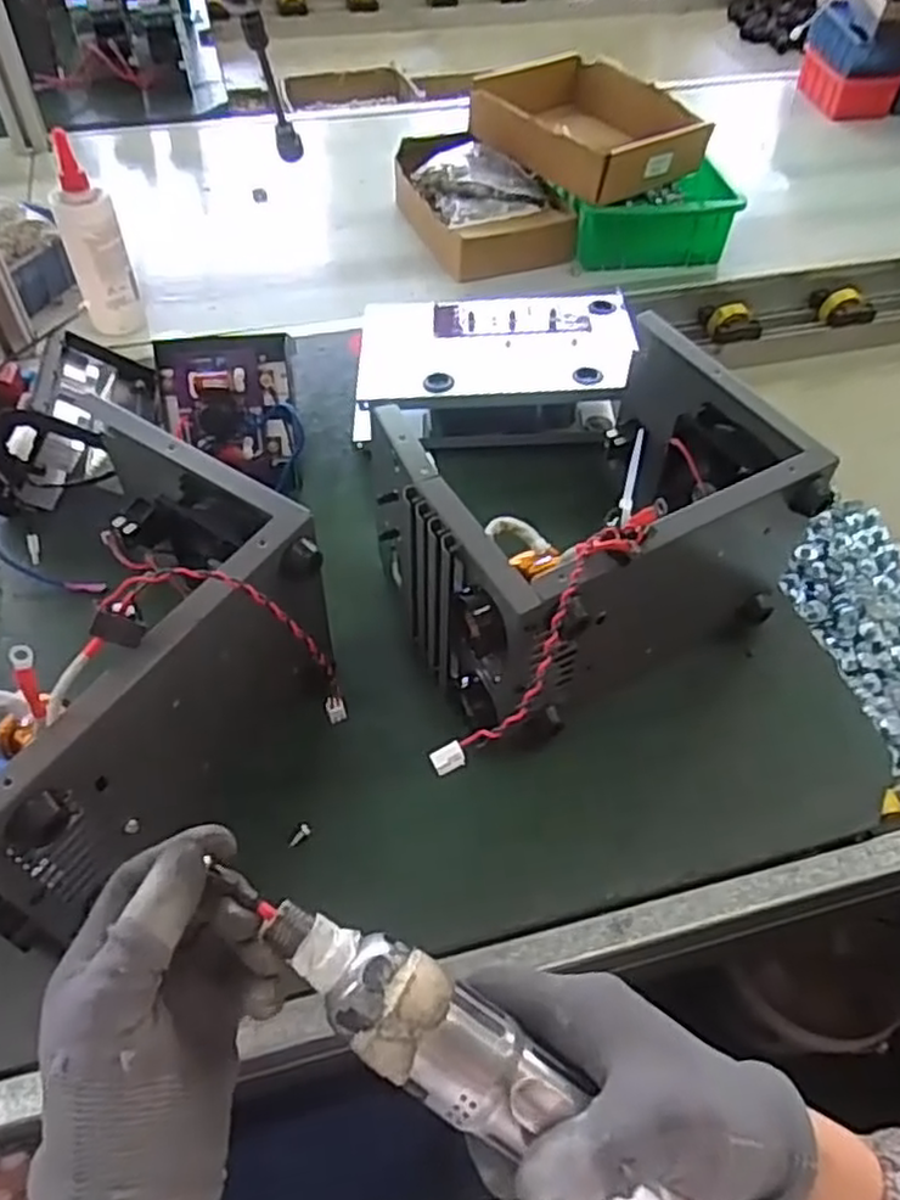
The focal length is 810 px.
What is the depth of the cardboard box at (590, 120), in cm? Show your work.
Edge pixels: (483, 74), (680, 179)
Real span ≈ 24.8 cm
Apparent span = √((680 - 483)² + (179 - 74)²) = 223 px
Distance from the camera = focal length × real span / apparent span = 810 × 24.8 / 223 = 90.1 cm
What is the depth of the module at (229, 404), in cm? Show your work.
Edge pixels: (284, 334), (285, 495)
Real span ≈ 12.6 cm
Apparent span = √((285 - 284)² + (495 - 334)²) = 161 px
Distance from the camera = focal length × real span / apparent span = 810 × 12.6 / 161 = 63.4 cm
